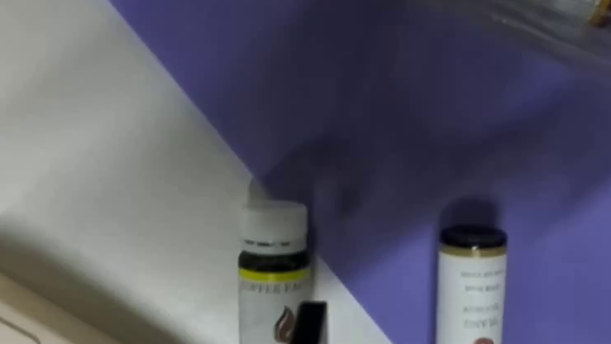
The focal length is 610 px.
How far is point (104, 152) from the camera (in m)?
0.195
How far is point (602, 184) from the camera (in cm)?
23.4
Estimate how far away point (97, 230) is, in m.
0.200
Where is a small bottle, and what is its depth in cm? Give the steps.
Location: (473, 245)
Endpoints: (436, 334), (501, 336)
Size in pixels = √((501 − 436)² + (336 − 334)²) = 65 px
True size ≈ 2.3 cm
Depth = focal length × true size ÷ size in pixels = 610 × 2.3 ÷ 65 = 21.6 cm
